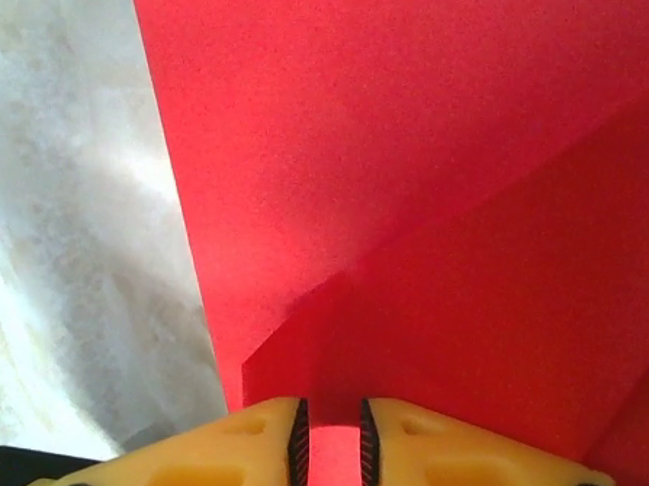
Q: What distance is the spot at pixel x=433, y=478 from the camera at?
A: 7.1 centimetres
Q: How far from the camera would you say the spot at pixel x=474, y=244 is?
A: 7.0 centimetres
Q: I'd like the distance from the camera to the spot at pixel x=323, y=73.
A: 7.7 centimetres
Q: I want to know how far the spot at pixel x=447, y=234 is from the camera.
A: 7.3 centimetres
